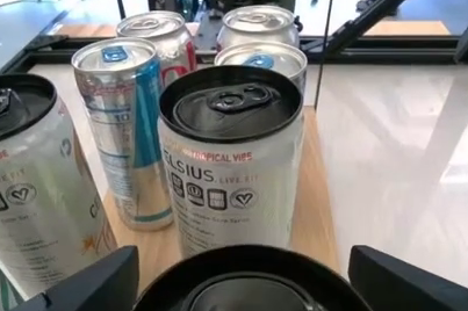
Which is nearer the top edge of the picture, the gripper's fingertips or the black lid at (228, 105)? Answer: The black lid at (228, 105) is nearer the top of the picture than the gripper's fingertips.
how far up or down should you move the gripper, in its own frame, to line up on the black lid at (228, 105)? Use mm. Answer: It's 39 mm up in the gripper's frame.
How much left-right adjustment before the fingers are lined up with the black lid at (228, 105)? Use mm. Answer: Should be 3 mm left.
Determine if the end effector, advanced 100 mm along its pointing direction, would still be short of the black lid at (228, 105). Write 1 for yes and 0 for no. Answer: 0
